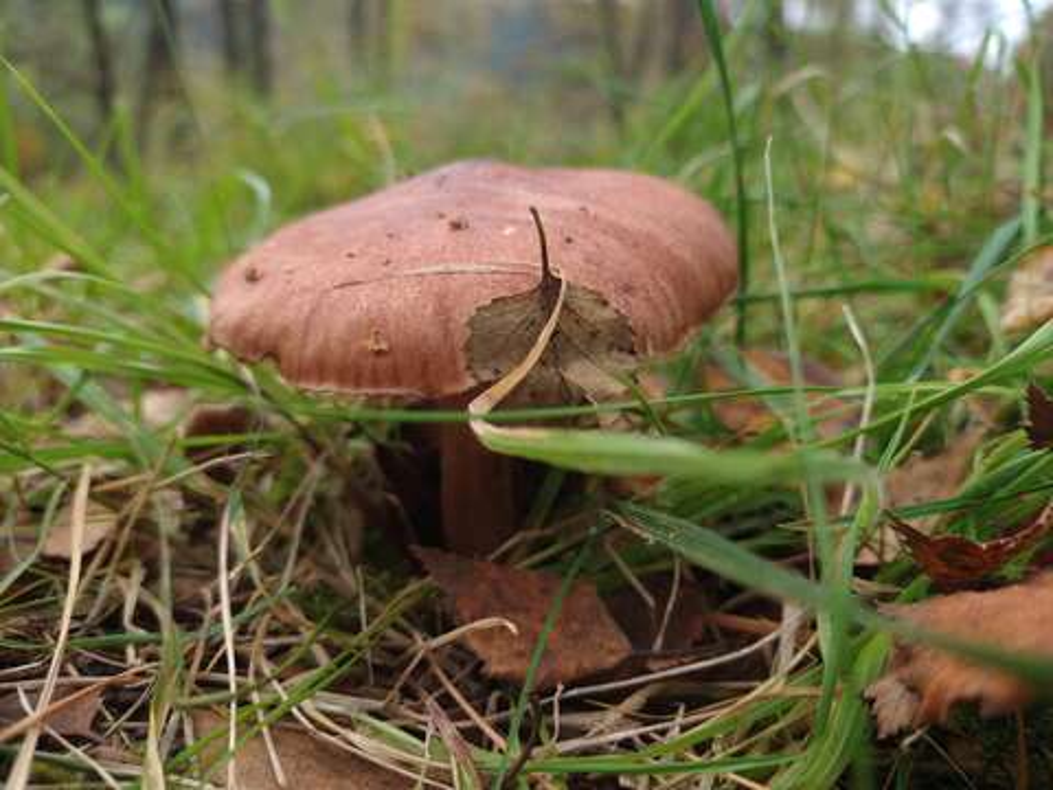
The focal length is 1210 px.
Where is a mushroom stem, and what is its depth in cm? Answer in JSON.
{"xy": [474, 492], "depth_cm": 22.8}
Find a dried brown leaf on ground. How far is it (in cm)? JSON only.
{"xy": [527, 613], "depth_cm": 19.7}
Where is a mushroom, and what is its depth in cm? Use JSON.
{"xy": [477, 301], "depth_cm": 18.1}
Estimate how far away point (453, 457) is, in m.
0.228
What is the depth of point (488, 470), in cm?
22.8
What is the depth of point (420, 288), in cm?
18.4
